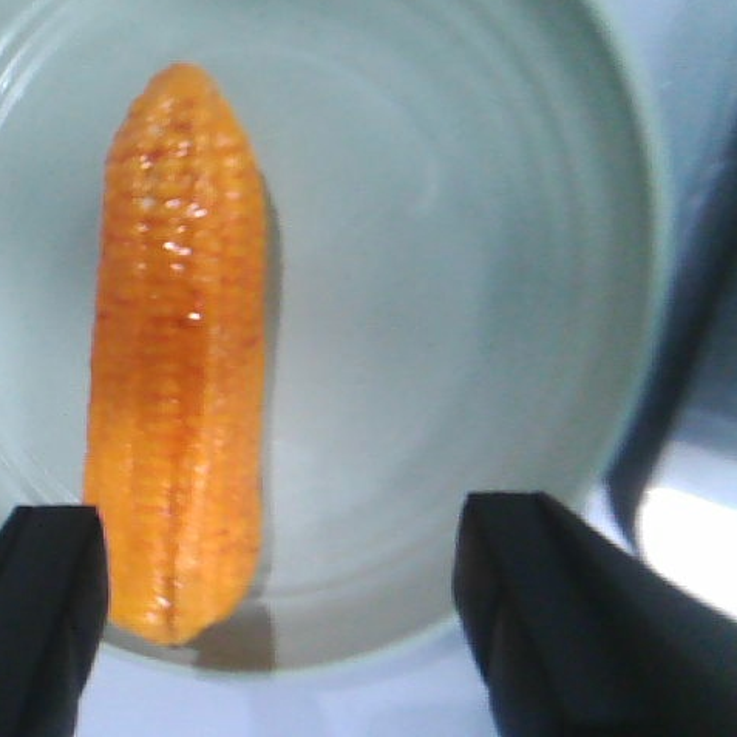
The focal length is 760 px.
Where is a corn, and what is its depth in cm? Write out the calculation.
Position in the image: (172, 462)
Opposite edges: (169, 645), (181, 64)
Apparent span = √((181 − 169)² + (645 − 64)²) = 581 px
Real span ≈ 13.6 cm
Distance from the camera = focal length × real span / apparent span = 760 × 13.6 / 581 = 17.8 cm
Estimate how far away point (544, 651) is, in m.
0.083
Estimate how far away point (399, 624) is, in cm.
18.2
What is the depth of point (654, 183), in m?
0.151
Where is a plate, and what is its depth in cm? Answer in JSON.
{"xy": [455, 146], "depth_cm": 18.0}
